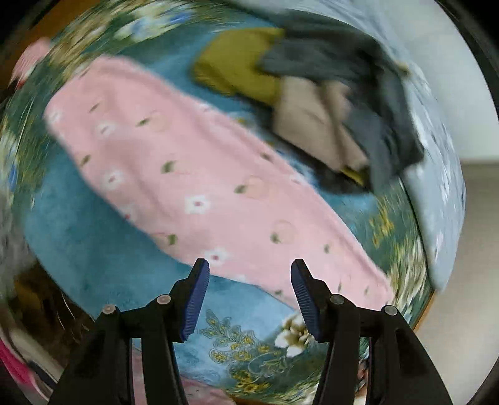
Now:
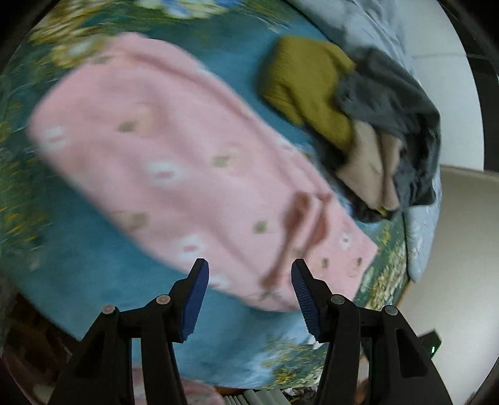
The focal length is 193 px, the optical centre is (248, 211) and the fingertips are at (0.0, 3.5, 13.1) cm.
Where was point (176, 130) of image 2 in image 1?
[116, 107]
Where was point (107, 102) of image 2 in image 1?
[83, 97]
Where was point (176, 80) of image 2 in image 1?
[122, 79]
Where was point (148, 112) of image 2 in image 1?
[103, 99]
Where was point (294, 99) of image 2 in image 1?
[216, 73]
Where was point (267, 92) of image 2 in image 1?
[193, 73]
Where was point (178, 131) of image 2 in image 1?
[117, 108]
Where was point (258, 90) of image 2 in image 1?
[188, 74]
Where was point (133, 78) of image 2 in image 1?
[98, 82]
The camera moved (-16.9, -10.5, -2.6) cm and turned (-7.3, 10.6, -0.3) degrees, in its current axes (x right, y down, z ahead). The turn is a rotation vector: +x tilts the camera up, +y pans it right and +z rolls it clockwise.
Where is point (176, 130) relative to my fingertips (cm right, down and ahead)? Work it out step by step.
Match in image 1: (116, 107)
Lens distortion: too large to triangulate
Depth by eye ≈ 18.1 cm
Right of the camera ≈ -7.7 cm
Down from the camera ≈ -8.6 cm
From the fingertips = (right, down, depth) - fingertips = (-7.7, -8.6, 18.1) - (0.0, 3.5, 13.1) = (-7.7, -12.1, 5.0) cm
Would closing now pinch that exact spot? no
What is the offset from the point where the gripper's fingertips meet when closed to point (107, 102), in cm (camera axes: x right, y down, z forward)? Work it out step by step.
Match in image 1: (83, 97)
Lens distortion: too large to triangulate
Depth by eye ≈ 13.7 cm
Right of the camera ≈ -15.0 cm
Down from the camera ≈ -11.6 cm
From the fingertips = (right, down, depth) - fingertips = (-15.0, -11.6, 13.7) - (0.0, 3.5, 13.1) = (-15.0, -15.1, 0.6) cm
Would closing now pinch that exact spot? no
